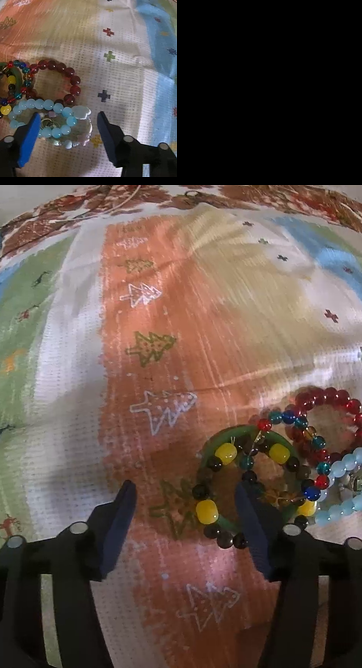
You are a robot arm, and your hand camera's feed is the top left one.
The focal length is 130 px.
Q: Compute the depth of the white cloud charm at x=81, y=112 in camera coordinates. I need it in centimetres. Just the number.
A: 14.5
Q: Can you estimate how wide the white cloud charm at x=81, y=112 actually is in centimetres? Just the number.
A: 2.2
